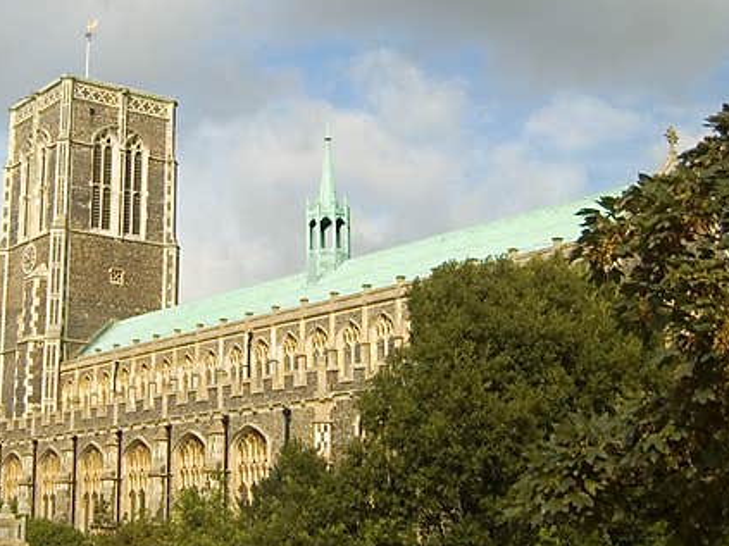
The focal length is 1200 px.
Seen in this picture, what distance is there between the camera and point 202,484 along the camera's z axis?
44535 millimetres

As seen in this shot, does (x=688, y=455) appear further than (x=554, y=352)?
No

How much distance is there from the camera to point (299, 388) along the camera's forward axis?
4070 centimetres

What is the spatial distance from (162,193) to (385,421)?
45.8 m

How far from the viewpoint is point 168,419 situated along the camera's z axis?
46330 mm

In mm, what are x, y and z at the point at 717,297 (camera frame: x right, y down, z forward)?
(1980, 136, 7066)

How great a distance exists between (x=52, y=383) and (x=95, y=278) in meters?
6.09

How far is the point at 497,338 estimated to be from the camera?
1819cm

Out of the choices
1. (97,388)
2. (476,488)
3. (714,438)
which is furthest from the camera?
(97,388)

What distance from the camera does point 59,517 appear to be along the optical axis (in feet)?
162

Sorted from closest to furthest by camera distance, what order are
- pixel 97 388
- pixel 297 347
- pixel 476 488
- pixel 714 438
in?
pixel 714 438, pixel 476 488, pixel 297 347, pixel 97 388

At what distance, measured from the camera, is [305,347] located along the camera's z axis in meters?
44.3

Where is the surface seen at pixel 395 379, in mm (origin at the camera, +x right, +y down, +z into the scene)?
(443, 1586, 18000)

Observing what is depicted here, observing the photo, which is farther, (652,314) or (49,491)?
(49,491)

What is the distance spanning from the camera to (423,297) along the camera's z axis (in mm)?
19630

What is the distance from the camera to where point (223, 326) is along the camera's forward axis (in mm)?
48317

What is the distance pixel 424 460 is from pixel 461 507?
0.80m

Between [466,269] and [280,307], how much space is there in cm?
2753

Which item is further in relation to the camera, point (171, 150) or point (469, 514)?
point (171, 150)

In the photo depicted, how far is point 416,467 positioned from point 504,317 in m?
2.74

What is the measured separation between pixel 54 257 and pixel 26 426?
27.7ft

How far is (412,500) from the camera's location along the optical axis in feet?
55.4

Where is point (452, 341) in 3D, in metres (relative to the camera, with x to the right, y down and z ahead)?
(1.28, 1.02, 18.13)
